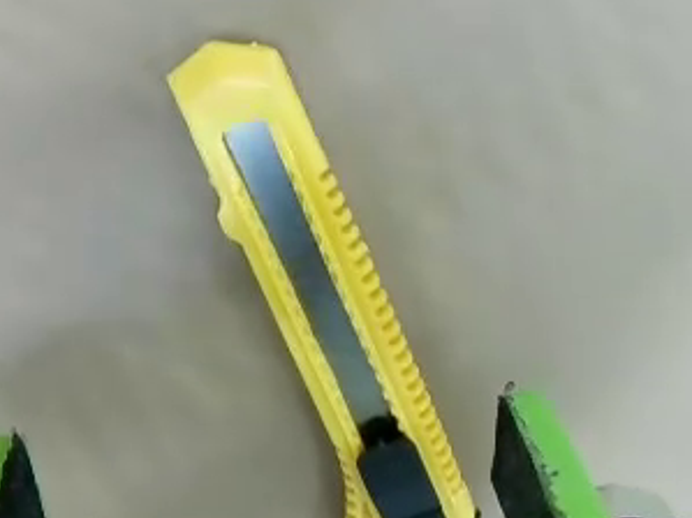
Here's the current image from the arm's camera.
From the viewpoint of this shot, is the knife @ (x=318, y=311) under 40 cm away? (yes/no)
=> yes
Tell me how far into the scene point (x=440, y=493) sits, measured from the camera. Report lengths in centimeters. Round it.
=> ~19 cm
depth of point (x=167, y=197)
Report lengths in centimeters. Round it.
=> ~17 cm
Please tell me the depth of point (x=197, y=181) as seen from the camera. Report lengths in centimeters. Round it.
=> ~17 cm
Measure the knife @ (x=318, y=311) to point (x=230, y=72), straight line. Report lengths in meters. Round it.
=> ~0.05 m
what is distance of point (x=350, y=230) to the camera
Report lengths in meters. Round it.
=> ~0.17 m
